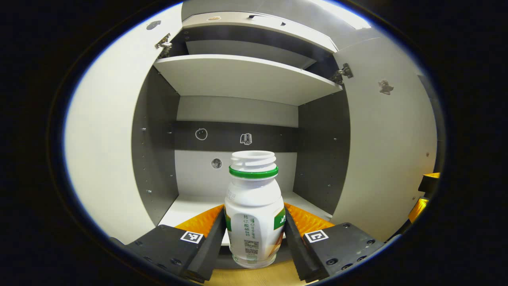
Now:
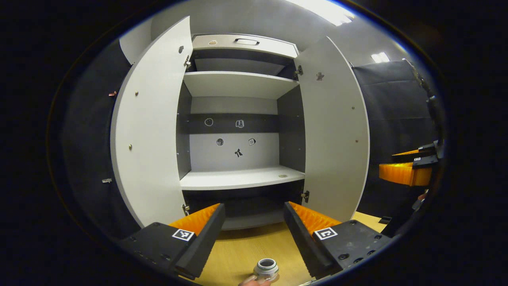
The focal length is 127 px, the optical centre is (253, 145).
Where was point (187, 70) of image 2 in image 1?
[167, 54]
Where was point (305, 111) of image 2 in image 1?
[352, 136]
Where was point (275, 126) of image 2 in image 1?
[293, 144]
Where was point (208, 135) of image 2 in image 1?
[200, 153]
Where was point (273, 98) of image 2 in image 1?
[295, 104]
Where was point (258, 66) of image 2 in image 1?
[278, 57]
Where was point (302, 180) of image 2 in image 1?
hidden
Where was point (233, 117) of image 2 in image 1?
[237, 128]
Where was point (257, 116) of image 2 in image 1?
[271, 129]
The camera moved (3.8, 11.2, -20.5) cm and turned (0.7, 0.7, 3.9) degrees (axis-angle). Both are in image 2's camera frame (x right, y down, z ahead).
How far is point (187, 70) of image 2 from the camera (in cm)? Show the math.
Same point in image 1: (167, 54)
Lens distortion: too large to triangulate
Estimated depth ~ 38.4 cm
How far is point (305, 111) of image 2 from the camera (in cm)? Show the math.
Same point in image 1: (352, 136)
Lens distortion: too large to triangulate
Estimated depth ~ 46.0 cm
